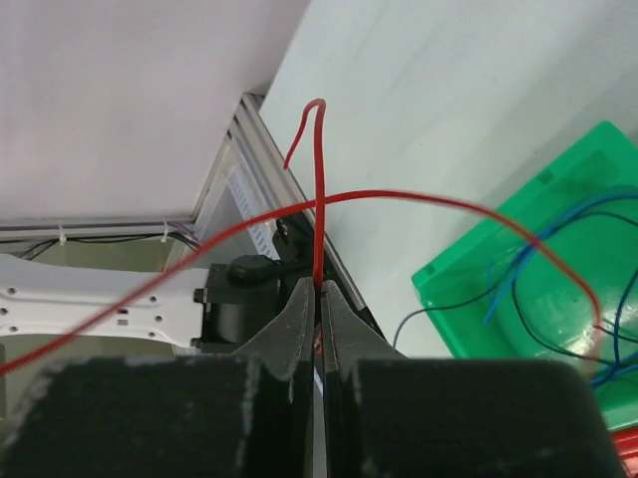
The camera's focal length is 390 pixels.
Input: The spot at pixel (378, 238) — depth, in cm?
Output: 38.9cm
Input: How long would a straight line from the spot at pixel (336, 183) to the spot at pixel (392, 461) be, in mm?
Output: 411mm
